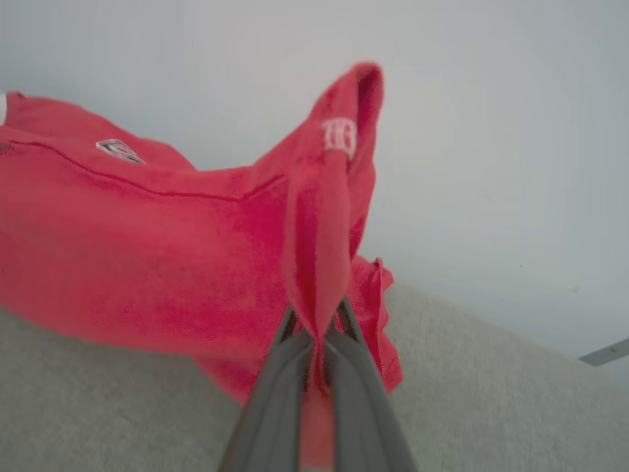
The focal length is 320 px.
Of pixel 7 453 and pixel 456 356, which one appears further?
pixel 456 356

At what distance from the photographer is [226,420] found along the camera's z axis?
18.1 centimetres

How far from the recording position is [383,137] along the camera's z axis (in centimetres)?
32.6

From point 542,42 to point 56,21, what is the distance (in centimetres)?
46.5

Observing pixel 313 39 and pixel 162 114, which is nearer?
pixel 313 39

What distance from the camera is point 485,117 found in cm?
28.3

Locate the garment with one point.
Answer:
(120,256)

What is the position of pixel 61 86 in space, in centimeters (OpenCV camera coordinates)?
(-32.2, -19.1, 39.7)

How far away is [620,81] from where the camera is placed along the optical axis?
23.2 cm

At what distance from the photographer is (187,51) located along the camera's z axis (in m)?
0.318

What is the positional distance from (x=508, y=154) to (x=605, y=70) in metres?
0.090

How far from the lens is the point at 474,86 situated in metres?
0.267

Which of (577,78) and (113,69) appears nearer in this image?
(577,78)

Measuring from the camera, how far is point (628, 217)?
1.013 feet

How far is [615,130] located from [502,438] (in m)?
0.255

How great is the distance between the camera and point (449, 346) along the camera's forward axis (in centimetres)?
25.0

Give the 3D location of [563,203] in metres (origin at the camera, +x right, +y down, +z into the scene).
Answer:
(0.247, -0.032, 0.320)

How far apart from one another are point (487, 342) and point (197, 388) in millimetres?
221
